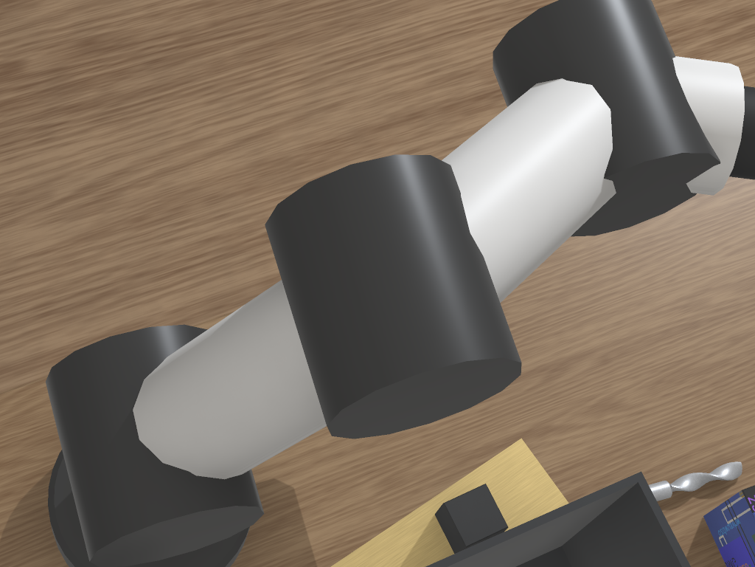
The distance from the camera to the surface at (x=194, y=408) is seventy-seven centimetres.
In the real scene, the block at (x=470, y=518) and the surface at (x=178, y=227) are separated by one hundred five centimetres, point to point.
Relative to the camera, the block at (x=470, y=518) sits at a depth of ninety-six centimetres.
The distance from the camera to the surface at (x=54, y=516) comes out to ninety-two centimetres.
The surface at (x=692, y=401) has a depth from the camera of one hundred six centimetres.
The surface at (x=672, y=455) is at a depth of one hundred four centimetres.
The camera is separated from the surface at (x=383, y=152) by two hundred three centimetres.
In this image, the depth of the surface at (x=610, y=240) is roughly one hundred nine centimetres.
